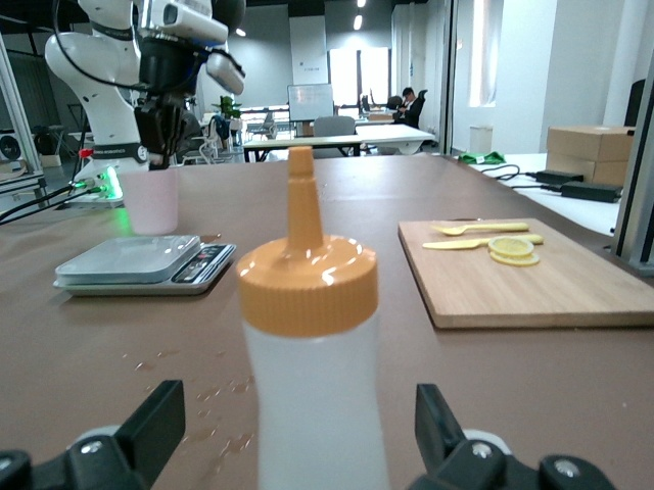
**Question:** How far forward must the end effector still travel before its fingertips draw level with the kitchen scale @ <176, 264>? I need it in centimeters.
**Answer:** 35.0 cm

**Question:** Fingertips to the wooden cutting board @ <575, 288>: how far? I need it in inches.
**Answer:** 15.2 in

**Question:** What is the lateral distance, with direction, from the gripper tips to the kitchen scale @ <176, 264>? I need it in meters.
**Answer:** 0.184 m left

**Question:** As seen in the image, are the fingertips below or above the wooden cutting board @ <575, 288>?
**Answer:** below

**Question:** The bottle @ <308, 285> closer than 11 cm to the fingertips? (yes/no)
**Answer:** yes

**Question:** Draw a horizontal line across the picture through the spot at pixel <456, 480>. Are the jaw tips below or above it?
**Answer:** above

